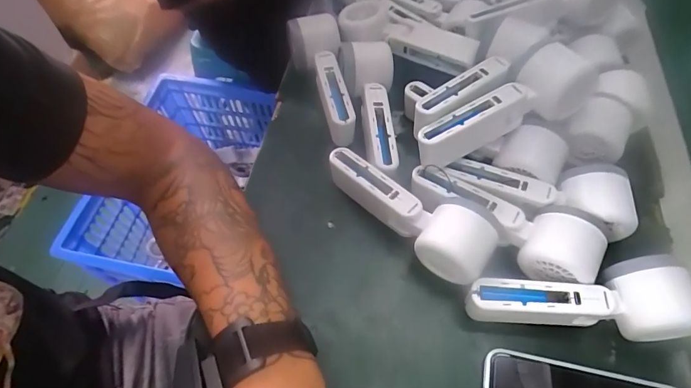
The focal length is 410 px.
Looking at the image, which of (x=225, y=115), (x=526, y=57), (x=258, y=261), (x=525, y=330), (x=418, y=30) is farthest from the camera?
(x=225, y=115)

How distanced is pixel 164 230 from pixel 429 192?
22.5cm

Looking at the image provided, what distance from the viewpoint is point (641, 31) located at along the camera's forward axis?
0.439 meters

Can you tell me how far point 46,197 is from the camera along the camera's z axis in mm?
1223

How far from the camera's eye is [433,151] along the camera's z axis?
14.15 inches

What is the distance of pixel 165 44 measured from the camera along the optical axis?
4.631ft

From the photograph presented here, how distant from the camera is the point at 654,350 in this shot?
1.059 feet

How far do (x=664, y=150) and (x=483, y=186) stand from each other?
0.621 feet

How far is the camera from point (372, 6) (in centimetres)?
46.8

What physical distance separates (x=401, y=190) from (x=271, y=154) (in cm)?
16.7

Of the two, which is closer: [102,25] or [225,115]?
[225,115]

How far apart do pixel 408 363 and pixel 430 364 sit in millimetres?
17

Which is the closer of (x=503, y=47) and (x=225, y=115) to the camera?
(x=503, y=47)

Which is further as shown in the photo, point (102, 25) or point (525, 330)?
point (102, 25)

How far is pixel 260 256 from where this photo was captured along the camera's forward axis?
11.96 inches

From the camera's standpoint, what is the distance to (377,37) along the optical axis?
0.452 metres

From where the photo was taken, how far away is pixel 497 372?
0.318 m

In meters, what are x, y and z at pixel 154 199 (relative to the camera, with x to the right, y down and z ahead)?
(-0.151, 0.004, 0.324)

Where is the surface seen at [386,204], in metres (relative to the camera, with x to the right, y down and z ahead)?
(0.037, 0.009, 0.362)

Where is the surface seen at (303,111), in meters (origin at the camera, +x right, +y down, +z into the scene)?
(-0.049, -0.096, 0.477)

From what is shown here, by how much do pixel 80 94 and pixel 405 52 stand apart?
1.026 ft

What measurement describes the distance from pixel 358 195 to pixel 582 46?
11.46 inches

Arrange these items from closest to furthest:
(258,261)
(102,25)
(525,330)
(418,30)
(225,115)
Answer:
(258,261)
(525,330)
(418,30)
(225,115)
(102,25)
